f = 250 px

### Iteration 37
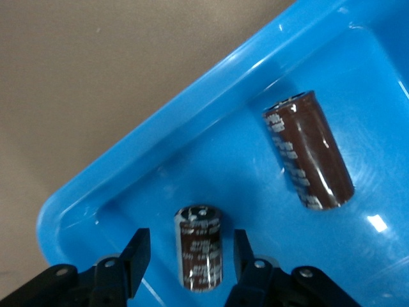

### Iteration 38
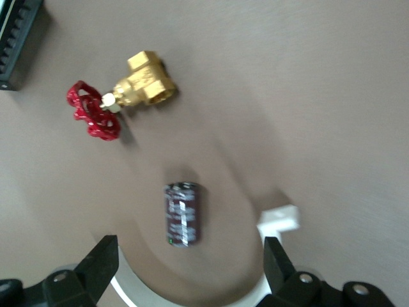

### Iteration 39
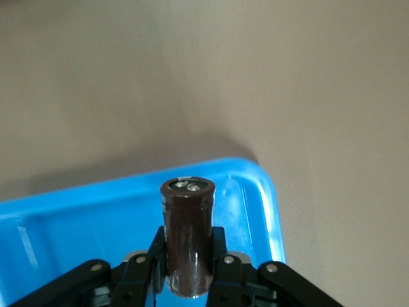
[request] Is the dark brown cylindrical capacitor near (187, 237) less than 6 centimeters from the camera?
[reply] no
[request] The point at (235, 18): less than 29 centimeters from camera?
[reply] yes
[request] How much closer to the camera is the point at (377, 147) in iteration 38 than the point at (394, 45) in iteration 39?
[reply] 4.1 centimeters
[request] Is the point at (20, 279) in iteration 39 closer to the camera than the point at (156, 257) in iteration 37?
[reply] no
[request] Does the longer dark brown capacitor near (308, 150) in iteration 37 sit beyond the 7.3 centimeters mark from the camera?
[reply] yes
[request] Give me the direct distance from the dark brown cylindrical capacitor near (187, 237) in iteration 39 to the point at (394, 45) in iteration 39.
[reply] 23.3 centimeters
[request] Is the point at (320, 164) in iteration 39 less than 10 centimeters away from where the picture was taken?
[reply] no
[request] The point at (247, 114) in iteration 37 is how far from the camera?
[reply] 15.2 centimeters
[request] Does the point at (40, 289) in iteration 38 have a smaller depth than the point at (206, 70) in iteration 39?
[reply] yes
